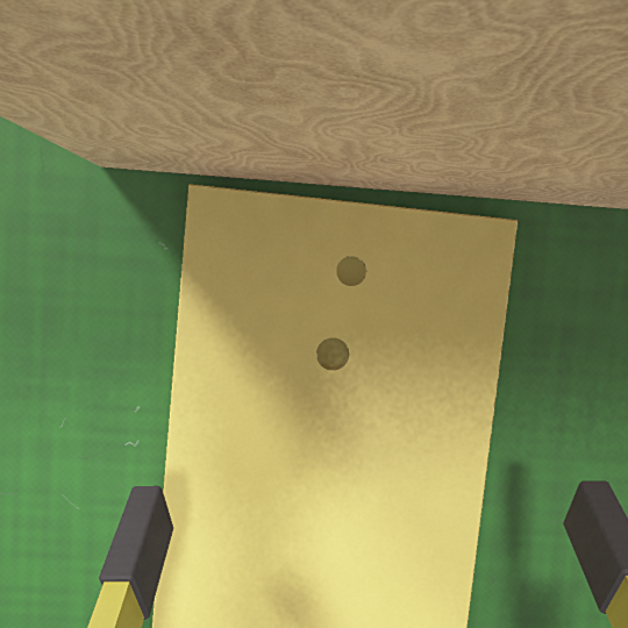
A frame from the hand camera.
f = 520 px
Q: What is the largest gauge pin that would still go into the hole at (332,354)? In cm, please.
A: 1
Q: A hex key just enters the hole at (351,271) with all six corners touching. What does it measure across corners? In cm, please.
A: 1
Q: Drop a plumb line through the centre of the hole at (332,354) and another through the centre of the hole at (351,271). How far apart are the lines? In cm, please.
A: 3
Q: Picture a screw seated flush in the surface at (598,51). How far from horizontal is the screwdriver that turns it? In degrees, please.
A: 0
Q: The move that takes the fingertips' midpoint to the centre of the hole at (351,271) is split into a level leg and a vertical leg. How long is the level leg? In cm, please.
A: 6
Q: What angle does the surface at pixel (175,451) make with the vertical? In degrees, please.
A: 90
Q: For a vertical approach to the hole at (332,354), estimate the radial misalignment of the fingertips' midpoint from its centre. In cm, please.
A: 3
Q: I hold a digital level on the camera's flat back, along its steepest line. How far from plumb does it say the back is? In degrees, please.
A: 86
